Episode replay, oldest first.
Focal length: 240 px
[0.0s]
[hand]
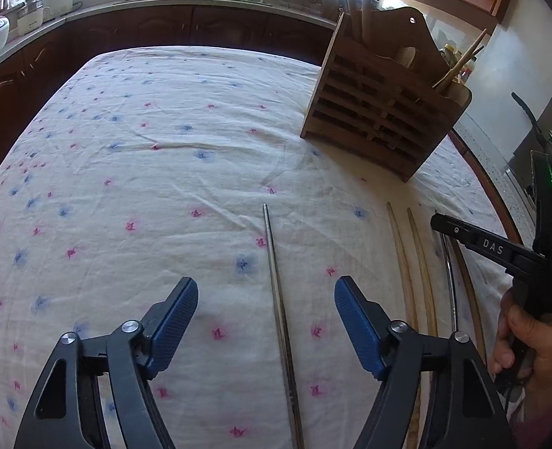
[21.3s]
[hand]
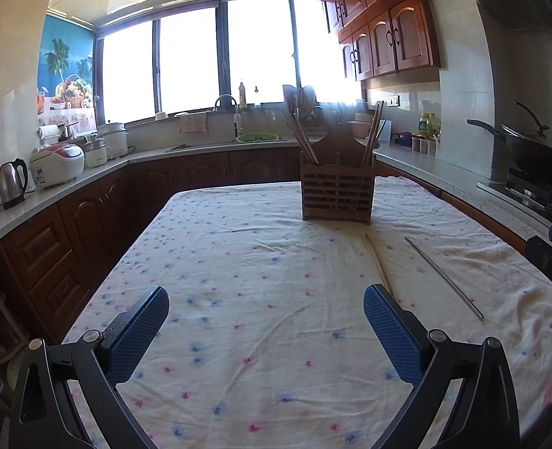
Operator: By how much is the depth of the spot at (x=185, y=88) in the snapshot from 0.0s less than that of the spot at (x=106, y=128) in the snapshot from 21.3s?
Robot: 1175 mm
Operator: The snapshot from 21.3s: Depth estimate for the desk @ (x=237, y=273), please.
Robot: 325 mm
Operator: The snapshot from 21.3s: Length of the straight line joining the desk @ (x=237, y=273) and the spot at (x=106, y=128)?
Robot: 1880 mm
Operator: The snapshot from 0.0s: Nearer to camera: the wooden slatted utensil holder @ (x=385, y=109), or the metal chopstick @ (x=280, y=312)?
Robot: the metal chopstick
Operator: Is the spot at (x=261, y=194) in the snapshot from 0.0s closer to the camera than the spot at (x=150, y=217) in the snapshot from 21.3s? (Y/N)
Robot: Y
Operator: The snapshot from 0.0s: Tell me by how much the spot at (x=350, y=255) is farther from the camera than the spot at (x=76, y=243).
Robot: 56 mm
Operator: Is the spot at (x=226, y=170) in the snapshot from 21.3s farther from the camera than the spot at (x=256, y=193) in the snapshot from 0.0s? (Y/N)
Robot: Y
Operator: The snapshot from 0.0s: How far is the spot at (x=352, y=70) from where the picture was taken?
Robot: 169 mm
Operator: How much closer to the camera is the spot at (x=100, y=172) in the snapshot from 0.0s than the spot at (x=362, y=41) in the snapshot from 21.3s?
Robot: 1114 mm
